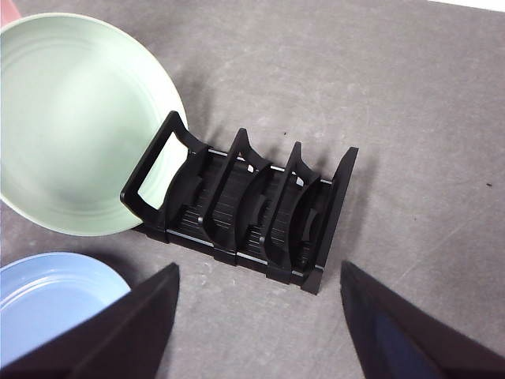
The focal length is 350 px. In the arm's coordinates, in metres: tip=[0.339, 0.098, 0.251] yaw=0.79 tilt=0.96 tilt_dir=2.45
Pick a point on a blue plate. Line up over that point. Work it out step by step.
Blue plate: pixel (51, 291)
Going straight down, the gripper lands at: (289, 365)
Offset right in the image ~ -0.225 m
Offset up in the image ~ 0.063 m
Image right, in the arm's axes = (cos(yaw), sin(yaw)) = (cos(0.79), sin(0.79)) = (0.704, 0.710)
Image up, in the arm's axes = (-sin(yaw), cos(yaw)) = (-0.710, 0.704)
Move = offset right * image right + offset up * image up = -0.225 * (0.704, 0.710) + 0.063 * (-0.710, 0.704) = (-0.203, -0.115) m
New position = tip + move = (0.339, 0.098) + (-0.203, -0.115) = (0.136, -0.017) m
Distance to move = sqrt((-0.203)**2 + (-0.115)**2) = 0.233 m
Lined up before the move (within 0.02 m)? 0.233 >= 0.02, so no
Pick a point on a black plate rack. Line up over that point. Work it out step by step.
Black plate rack: pixel (262, 205)
Going straight down, the gripper lands at: (289, 365)
Offset right in the image ~ -0.021 m
Offset up in the image ~ 0.144 m
Image right, in the arm's axes = (cos(yaw), sin(yaw)) = (cos(0.79), sin(0.79)) = (0.704, 0.710)
Image up, in the arm's axes = (-sin(yaw), cos(yaw)) = (-0.710, 0.704)
Move = offset right * image right + offset up * image up = -0.021 * (0.704, 0.710) + 0.144 * (-0.710, 0.704) = (-0.117, 0.086) m
New position = tip + move = (0.339, 0.098) + (-0.117, 0.086) = (0.222, 0.184) m
Distance to move = sqrt((-0.117)**2 + 0.086**2) = 0.145 m
Lined up before the move (within 0.02 m)? 0.145 >= 0.02, so no
